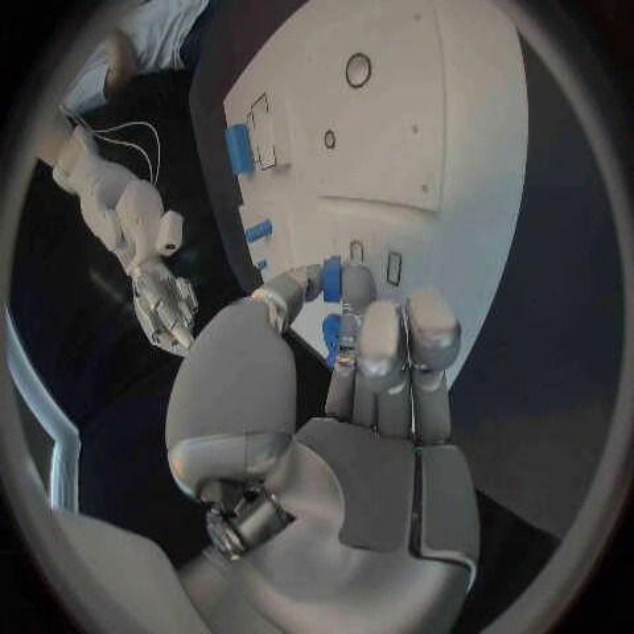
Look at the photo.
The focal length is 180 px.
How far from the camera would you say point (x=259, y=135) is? 15.8 cm.
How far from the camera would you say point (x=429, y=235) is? 10.3 cm.
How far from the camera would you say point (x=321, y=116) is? 11.1 cm.
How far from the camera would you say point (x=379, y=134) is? 9.0 cm.
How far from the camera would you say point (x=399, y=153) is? 8.8 cm.
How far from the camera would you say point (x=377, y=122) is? 8.7 cm.
